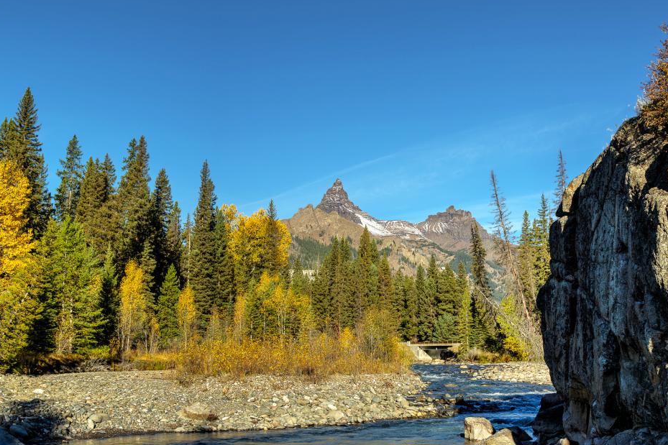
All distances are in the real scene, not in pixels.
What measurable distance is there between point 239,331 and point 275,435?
1008 inches

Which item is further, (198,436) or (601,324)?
(198,436)

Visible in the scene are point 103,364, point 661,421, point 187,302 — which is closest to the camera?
point 661,421

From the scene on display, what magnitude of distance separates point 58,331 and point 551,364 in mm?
36183

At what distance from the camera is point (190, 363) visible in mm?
31506

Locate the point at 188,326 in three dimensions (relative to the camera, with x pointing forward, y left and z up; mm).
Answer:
(58417, 16531, -11804)

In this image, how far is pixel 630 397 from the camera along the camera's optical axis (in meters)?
12.3

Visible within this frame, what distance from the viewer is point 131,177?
7217cm

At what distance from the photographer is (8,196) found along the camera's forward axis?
1516 inches

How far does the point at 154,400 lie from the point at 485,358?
167ft

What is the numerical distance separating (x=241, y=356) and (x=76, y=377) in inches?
379

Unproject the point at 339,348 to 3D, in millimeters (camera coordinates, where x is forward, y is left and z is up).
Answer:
(40270, -409, -9944)

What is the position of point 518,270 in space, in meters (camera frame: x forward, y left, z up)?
(49.58, -18.04, -4.72)

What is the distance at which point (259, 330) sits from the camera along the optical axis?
5434 centimetres

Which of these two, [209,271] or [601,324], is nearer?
[601,324]

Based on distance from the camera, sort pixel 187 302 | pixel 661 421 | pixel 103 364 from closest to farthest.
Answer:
pixel 661 421, pixel 103 364, pixel 187 302

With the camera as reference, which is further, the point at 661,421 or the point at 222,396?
the point at 222,396

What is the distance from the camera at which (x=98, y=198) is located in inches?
2686

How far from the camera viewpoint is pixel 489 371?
163 feet

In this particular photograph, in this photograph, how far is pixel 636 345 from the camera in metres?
12.0

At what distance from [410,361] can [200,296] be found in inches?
1274

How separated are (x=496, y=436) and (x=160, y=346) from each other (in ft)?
155

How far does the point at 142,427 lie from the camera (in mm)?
21741
